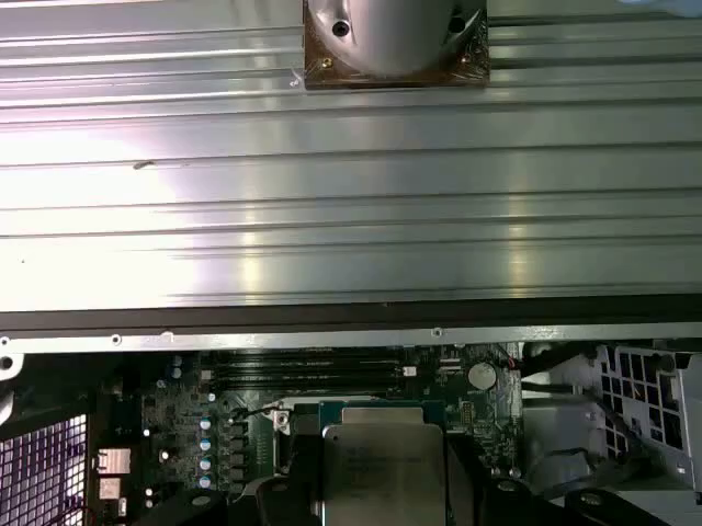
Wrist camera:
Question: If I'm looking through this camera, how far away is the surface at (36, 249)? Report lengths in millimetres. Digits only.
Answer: 374

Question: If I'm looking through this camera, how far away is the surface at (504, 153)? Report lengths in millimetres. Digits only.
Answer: 368

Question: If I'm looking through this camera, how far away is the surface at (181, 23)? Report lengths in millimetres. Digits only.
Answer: 396

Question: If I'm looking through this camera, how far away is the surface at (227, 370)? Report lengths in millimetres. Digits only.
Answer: 328

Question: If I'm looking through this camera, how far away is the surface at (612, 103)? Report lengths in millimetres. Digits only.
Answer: 370

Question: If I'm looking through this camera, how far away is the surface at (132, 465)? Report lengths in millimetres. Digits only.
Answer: 301

